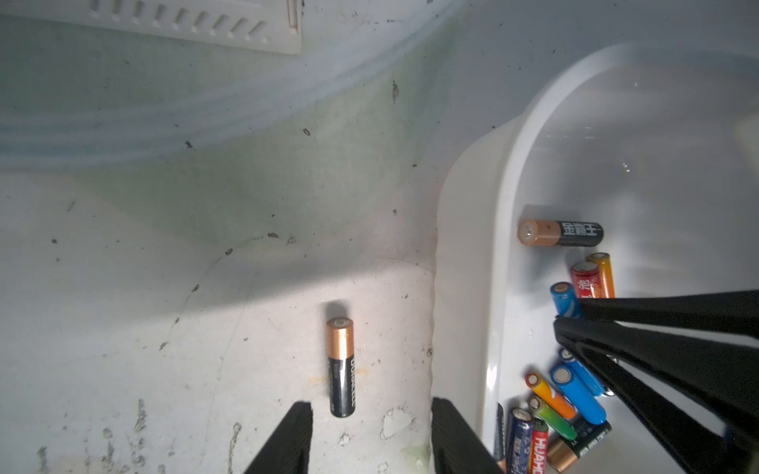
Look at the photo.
**Question:** Robot, is the copper-topped battery at column 341, row 324 under 30 millimetres from your finger tips?
**Answer:** No

**Question:** Say how far the tool tip is from the black-and-copper battery at column 341, row 361.
**Answer:** The black-and-copper battery at column 341, row 361 is 43 millimetres away.

